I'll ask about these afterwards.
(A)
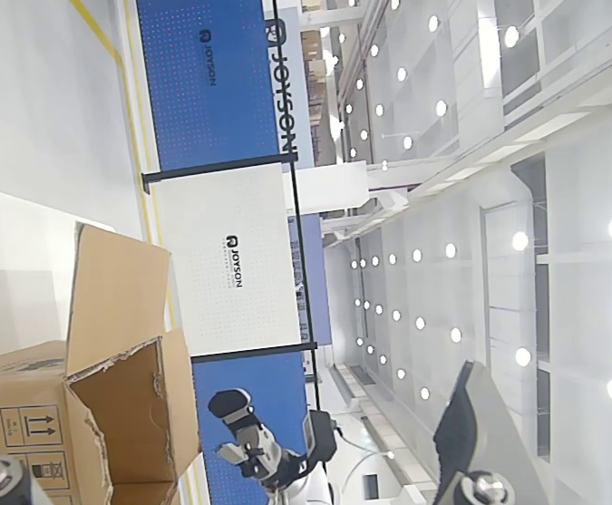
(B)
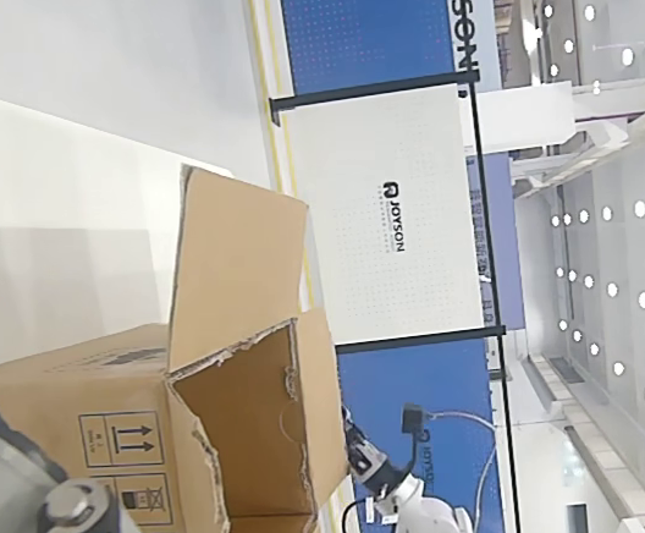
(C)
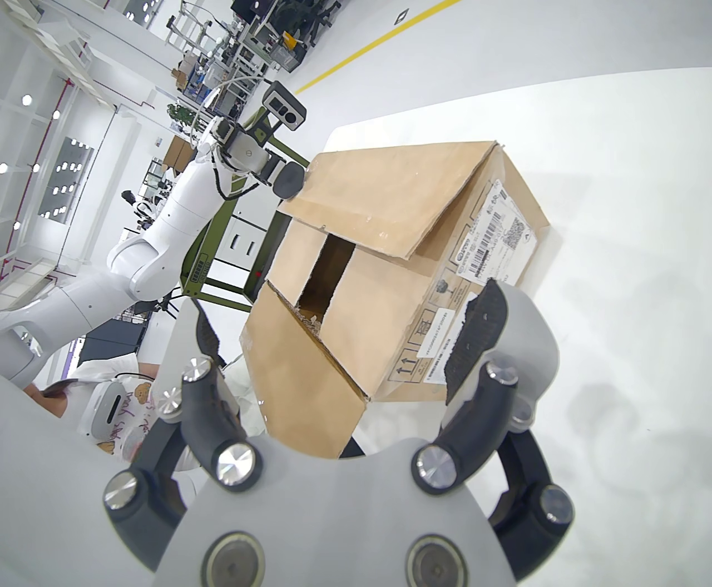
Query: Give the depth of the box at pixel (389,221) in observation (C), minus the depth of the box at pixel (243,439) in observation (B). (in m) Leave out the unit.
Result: -0.40
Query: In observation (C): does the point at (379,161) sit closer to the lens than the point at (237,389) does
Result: yep
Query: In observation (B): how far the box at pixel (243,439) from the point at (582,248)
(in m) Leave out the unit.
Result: 6.84
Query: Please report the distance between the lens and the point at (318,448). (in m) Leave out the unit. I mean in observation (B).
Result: 0.67
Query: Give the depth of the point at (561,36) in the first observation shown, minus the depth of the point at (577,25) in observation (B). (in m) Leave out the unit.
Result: -2.23
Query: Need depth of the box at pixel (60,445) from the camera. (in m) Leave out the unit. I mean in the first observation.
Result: 0.30
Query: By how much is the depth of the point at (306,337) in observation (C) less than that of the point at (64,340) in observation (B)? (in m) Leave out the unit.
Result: 0.21
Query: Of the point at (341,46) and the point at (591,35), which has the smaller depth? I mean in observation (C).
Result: point at (591,35)
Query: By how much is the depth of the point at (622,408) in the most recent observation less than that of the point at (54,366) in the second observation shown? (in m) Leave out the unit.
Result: 0.20
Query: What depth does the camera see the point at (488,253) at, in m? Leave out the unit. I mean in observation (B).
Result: 3.25
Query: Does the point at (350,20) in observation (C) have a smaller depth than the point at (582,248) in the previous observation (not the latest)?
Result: yep
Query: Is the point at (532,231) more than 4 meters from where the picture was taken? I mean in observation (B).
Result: yep
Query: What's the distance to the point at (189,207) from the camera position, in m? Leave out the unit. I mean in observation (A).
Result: 3.29
